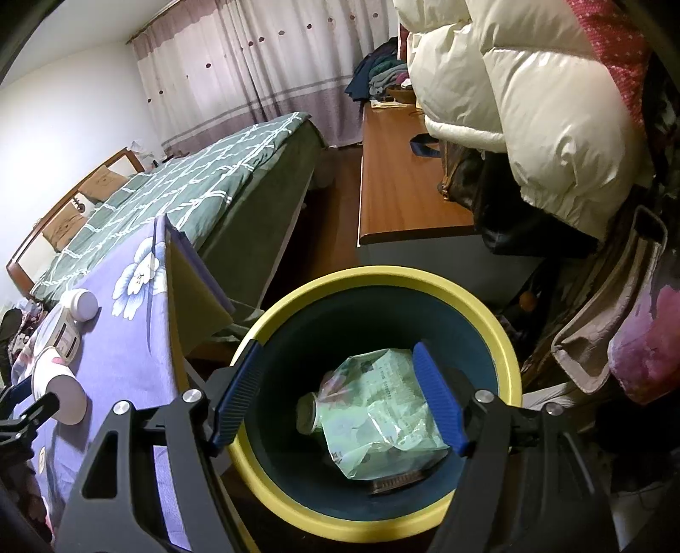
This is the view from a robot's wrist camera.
What's the z-distance of pixel (296, 71) from the camera? In cm, please. -> 204.5
What's the depth to pixel (268, 364)? In cm, please. -> 23.9
Order pixel (122, 303) and pixel (244, 74) by distance to the camera: which is closest? -> pixel (122, 303)
Estimate how far from the lens pixel (177, 291) is. In cm, please. -> 46.3
Find the depth of pixel (197, 140). In cm, please. -> 258.4
Depth estimate for pixel (297, 345), please. In cm, please. -> 26.6
Please compute the straight-line distance between pixel (268, 364) and pixel (177, 291). In cm, please. -> 34.8
Find the distance between pixel (296, 71) and pixel (297, 345). In cm, please. -> 285.6
